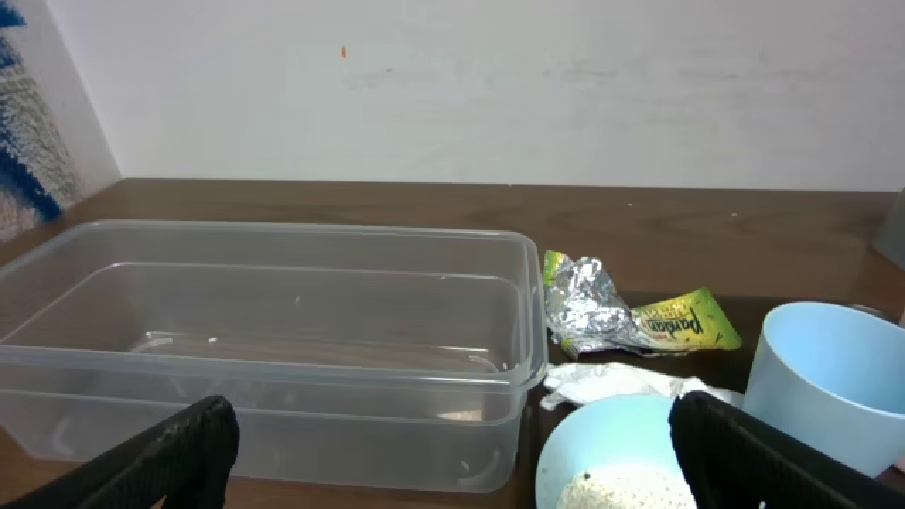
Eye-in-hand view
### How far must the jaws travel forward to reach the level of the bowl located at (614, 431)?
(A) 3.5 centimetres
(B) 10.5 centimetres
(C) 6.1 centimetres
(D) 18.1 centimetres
B

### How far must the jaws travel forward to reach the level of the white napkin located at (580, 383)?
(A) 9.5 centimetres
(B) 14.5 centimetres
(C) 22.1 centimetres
B

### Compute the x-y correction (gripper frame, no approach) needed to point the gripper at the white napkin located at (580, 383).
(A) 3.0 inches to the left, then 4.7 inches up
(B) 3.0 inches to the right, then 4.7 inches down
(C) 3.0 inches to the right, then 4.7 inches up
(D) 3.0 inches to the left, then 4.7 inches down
B

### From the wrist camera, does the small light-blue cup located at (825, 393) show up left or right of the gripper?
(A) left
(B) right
B

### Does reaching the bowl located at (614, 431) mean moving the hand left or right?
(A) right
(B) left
A

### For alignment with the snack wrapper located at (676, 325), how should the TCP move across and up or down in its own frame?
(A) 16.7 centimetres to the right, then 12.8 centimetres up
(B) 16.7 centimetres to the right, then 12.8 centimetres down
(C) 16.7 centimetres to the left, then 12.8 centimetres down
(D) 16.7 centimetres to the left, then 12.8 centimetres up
B

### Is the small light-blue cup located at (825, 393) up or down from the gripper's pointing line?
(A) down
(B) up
A

